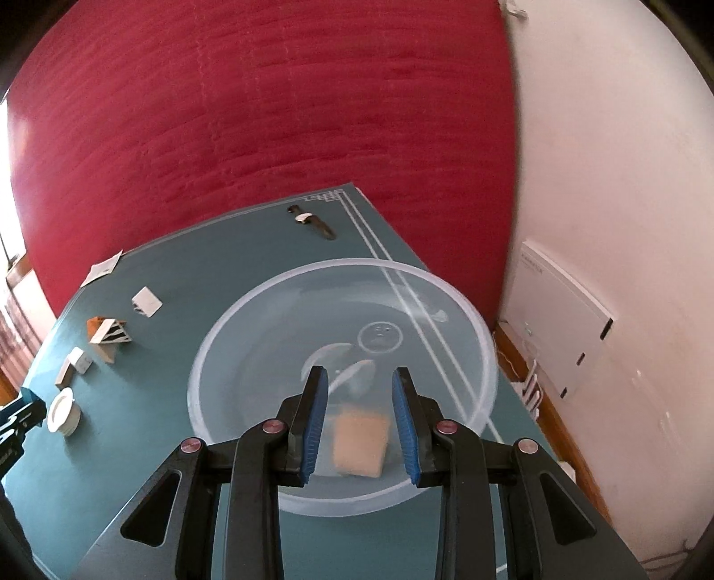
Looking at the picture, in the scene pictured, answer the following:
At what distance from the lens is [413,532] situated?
113 millimetres

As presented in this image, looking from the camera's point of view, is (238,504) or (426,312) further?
(426,312)

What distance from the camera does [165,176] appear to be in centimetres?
48.4

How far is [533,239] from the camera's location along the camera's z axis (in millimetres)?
692

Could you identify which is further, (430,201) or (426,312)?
(430,201)

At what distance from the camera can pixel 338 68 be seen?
1.419ft

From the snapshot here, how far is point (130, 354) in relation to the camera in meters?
0.244

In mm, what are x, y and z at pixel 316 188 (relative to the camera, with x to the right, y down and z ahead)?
(-97, -262, 594)

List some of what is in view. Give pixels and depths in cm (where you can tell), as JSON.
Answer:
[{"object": "clear plastic bowl", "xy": [446, 285]}, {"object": "wristwatch", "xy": [311, 221], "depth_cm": 40.9}, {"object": "tan block", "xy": [361, 444], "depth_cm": 14.8}, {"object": "white panel", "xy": [562, 312], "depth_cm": 60.8}]

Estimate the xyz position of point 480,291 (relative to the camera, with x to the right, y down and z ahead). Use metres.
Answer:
(0.415, -0.040, 0.878)

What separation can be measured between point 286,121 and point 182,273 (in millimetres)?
383

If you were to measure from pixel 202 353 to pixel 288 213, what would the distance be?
0.366 meters

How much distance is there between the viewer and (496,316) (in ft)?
3.209

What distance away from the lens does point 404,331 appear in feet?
0.766

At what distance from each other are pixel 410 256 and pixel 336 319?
130 millimetres

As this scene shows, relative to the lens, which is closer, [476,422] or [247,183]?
[476,422]

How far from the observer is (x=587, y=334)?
51.9 cm

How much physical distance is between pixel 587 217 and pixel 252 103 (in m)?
0.802
